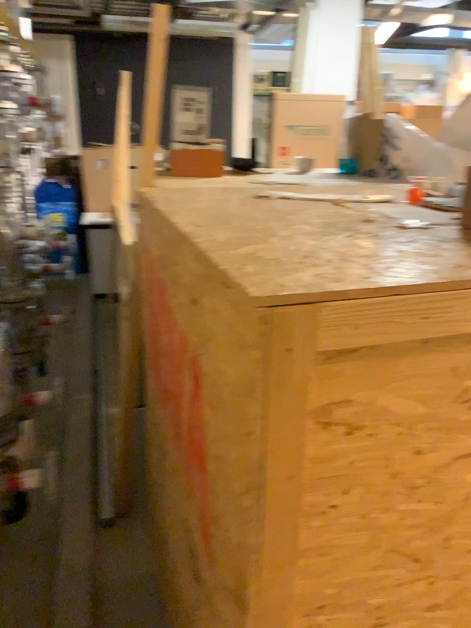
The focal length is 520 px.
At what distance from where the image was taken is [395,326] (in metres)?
0.67

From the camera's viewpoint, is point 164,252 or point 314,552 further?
point 164,252

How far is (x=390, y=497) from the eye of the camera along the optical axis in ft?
2.62

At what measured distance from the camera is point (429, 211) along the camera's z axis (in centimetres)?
122

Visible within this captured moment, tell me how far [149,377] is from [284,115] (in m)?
3.44

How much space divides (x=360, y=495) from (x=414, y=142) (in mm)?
1715

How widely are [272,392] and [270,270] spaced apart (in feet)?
0.57

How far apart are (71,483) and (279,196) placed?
1.65 metres

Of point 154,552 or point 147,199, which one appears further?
point 154,552

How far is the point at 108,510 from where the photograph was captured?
224 cm

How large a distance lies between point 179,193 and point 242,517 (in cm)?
93

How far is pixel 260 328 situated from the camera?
62cm

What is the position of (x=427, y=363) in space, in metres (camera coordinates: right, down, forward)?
(0.27, 0.08, 0.73)

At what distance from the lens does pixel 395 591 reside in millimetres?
878

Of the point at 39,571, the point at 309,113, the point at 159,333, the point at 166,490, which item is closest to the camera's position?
the point at 159,333

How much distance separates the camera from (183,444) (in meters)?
1.09

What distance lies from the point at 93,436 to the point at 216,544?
1883 millimetres

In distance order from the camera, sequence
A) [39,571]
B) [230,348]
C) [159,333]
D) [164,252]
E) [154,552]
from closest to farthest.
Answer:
[230,348] → [164,252] → [159,333] → [154,552] → [39,571]

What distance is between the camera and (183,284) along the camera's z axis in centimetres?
94

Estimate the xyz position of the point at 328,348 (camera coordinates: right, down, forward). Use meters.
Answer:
(0.12, 0.05, 0.66)

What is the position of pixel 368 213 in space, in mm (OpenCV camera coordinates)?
(300, -211, 1181)

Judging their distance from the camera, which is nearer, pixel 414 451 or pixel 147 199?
pixel 414 451

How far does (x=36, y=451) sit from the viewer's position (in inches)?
86.3
